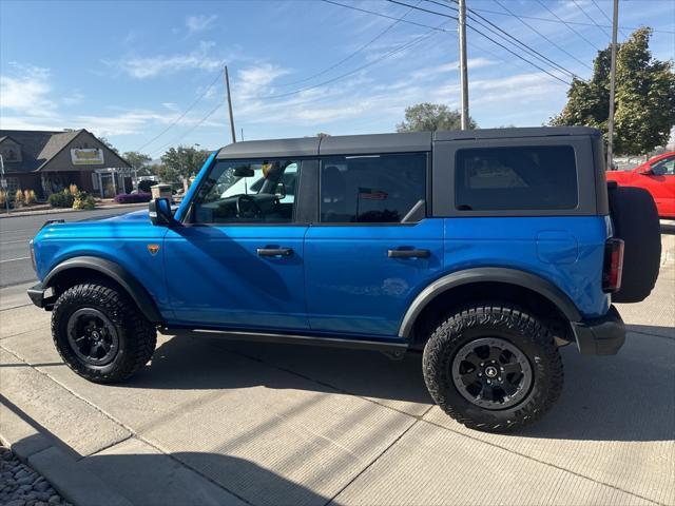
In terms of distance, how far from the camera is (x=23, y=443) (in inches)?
112

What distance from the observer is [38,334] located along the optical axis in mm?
4973

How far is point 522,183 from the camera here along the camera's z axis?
2875 mm

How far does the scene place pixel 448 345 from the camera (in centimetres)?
295

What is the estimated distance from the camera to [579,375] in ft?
12.1

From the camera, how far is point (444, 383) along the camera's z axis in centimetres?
299

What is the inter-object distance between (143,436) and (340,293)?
60.8 inches

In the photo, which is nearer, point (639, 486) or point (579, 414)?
point (639, 486)

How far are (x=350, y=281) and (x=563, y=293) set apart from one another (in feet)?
4.20

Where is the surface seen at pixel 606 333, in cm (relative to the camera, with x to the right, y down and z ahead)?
(157, 47, 276)

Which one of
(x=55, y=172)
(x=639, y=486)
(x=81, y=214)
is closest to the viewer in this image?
(x=639, y=486)

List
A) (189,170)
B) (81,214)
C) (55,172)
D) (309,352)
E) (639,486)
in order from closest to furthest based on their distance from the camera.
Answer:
(639,486), (309,352), (81,214), (55,172), (189,170)

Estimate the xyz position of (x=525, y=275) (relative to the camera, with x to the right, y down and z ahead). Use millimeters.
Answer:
(1102, 133, 2773)

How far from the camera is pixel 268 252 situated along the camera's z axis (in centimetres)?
322

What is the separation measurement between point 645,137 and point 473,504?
2227cm

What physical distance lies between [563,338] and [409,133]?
5.48 feet

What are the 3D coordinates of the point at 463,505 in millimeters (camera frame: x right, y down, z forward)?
(622, 1247, 2338)

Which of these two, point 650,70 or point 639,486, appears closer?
point 639,486

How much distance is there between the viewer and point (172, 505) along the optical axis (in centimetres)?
239

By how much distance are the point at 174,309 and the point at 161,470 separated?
1.26 metres

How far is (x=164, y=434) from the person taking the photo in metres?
3.03

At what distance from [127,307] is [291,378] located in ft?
4.57

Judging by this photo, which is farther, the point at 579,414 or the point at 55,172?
the point at 55,172
